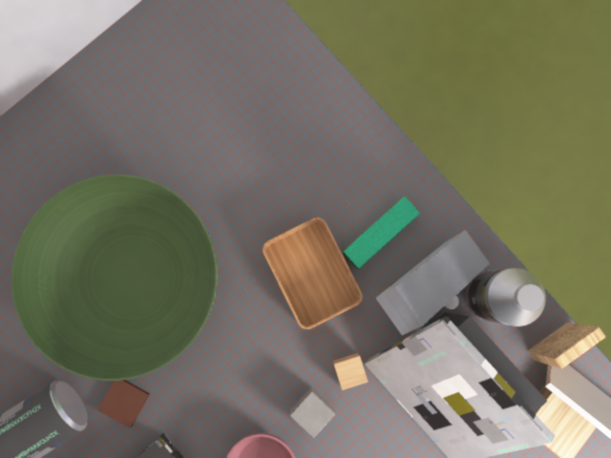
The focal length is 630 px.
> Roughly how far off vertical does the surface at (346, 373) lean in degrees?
90
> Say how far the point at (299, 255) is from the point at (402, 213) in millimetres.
153
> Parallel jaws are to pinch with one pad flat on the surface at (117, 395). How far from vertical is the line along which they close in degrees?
0
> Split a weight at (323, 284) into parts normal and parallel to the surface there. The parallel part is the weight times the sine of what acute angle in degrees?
0
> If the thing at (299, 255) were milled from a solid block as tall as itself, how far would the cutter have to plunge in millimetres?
37
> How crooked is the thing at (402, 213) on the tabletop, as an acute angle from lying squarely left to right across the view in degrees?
42
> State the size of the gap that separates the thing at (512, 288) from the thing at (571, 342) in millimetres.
54
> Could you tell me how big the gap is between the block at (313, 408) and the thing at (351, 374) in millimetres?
27
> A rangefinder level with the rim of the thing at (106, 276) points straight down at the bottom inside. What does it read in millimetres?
86
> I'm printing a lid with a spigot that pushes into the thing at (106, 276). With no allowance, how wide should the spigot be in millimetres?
251
